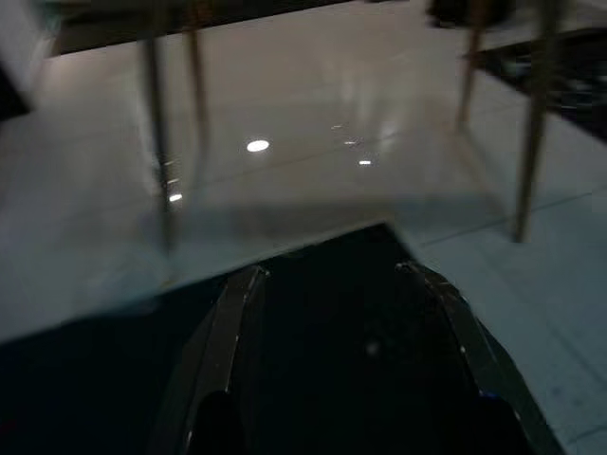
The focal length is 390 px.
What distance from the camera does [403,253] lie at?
1.142m

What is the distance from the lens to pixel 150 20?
0.829 metres

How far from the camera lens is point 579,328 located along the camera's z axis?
37.99 inches

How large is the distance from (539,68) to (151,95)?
2.970 ft

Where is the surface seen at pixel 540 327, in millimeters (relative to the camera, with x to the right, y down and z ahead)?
(582, 248, 971)

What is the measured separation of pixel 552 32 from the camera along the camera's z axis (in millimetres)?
838

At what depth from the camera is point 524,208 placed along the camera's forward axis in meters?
1.077

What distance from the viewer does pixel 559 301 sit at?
1012 millimetres

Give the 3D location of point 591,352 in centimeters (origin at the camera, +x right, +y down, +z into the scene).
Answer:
(67.9, 29.7, 93.0)

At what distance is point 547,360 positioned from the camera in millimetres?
921

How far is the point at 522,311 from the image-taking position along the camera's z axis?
3.277 ft

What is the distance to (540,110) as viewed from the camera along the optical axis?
0.938 metres

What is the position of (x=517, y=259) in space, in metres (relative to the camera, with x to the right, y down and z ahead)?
(0.598, 0.089, 1.108)
